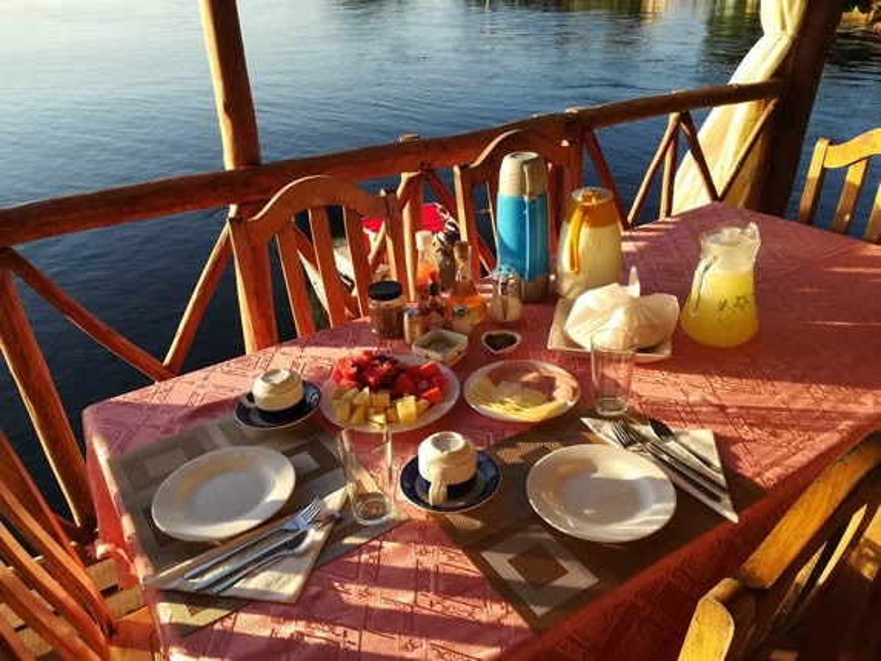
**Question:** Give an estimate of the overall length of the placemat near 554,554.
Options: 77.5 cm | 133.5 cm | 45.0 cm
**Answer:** 45.0 cm

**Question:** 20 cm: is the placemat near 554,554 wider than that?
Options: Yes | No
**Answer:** Yes

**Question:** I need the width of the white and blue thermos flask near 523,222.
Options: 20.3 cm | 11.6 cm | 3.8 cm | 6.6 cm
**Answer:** 11.6 cm

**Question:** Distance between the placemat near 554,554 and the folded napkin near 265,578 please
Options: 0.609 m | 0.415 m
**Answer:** 0.415 m

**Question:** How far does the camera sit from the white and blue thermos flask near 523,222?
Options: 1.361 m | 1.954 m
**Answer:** 1.954 m

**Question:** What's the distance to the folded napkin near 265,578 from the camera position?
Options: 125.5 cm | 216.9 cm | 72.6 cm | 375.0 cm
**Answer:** 125.5 cm

